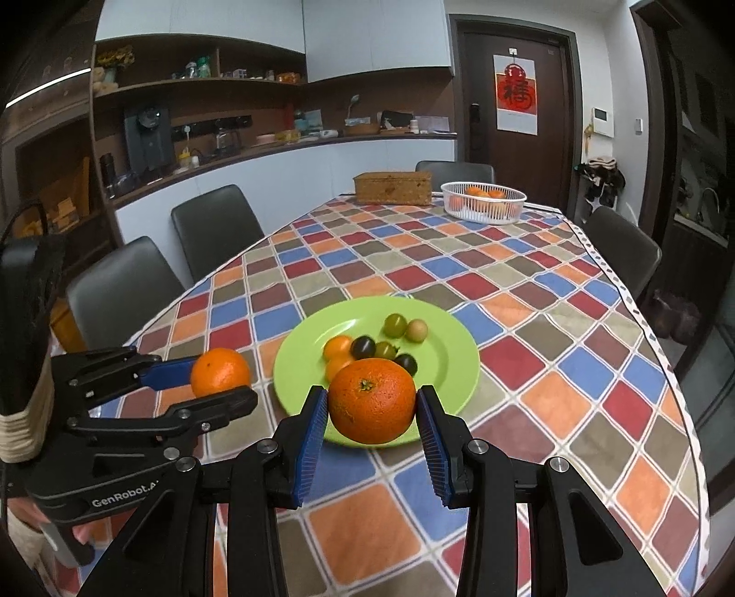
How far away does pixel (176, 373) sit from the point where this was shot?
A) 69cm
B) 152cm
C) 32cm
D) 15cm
D
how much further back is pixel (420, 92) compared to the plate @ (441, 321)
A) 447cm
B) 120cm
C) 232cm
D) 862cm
B
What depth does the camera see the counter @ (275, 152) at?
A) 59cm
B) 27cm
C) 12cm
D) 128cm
D
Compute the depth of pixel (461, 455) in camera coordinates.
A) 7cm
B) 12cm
A
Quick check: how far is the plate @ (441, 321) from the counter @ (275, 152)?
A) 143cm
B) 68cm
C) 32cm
A
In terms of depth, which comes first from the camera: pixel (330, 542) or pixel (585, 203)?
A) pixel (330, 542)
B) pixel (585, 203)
A
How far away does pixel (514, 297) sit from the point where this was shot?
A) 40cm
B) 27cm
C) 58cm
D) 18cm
A
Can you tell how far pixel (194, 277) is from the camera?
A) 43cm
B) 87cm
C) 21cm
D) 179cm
B
